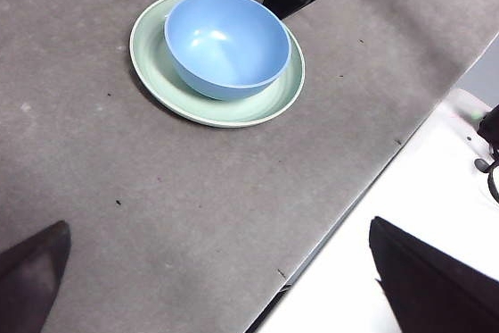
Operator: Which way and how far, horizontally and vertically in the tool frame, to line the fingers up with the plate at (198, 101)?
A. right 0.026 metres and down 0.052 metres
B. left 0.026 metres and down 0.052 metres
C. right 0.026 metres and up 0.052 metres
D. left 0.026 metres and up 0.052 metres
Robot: B.
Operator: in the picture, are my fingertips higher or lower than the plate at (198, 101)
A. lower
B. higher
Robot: A.
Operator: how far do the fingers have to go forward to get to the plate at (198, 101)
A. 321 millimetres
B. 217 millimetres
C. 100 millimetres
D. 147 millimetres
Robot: A.
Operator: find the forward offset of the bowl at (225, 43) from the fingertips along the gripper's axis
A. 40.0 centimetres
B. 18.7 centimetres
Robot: A.
